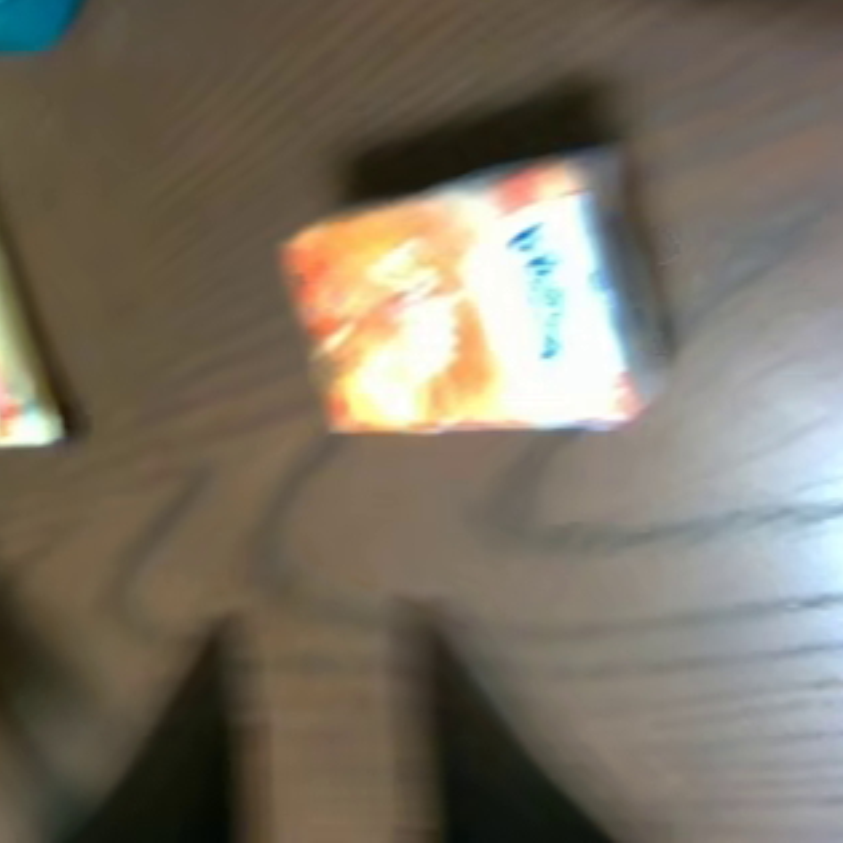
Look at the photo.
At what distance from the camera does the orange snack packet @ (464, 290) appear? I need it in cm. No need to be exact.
18 centimetres
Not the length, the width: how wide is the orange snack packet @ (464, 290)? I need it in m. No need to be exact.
0.05 metres
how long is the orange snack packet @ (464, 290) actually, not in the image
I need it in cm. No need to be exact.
7 centimetres
